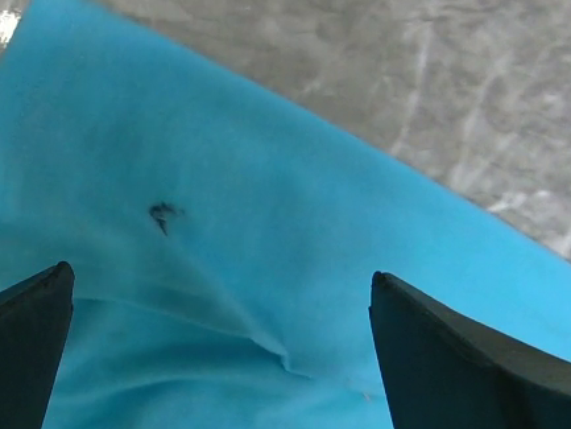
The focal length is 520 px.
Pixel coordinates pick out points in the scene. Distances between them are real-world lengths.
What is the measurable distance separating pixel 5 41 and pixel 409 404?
0.489ft

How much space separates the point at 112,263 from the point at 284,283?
68 millimetres

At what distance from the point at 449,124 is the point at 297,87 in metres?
0.07

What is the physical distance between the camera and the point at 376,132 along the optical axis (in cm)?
20.9

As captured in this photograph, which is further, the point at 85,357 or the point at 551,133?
the point at 551,133

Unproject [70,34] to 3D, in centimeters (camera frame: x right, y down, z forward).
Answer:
(-6.6, -5.5, 15.3)

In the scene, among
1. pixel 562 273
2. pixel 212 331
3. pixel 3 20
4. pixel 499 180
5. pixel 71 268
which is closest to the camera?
pixel 3 20

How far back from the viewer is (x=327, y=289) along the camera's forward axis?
0.22 metres

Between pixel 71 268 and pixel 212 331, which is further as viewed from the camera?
pixel 212 331

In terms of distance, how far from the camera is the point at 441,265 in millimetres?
240

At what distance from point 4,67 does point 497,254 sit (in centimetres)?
22.1

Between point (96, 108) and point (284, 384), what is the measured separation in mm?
135

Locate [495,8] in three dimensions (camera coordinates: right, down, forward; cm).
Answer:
(8.5, -8.4, 21.8)

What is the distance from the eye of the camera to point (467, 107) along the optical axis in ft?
0.74

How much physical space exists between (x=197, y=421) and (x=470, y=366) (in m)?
0.15

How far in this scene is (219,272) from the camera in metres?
0.20

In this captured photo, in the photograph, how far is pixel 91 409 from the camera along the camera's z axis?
18.6cm

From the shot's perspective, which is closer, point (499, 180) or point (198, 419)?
point (198, 419)

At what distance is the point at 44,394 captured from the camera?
12.4 centimetres

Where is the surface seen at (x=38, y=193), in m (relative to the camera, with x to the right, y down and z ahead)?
(-0.080, -0.007, 0.161)

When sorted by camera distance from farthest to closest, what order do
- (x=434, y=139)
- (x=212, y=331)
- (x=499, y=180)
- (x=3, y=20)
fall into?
1. (x=499, y=180)
2. (x=434, y=139)
3. (x=212, y=331)
4. (x=3, y=20)

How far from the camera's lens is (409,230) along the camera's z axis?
22.7cm

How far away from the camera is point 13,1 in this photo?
5.75 inches
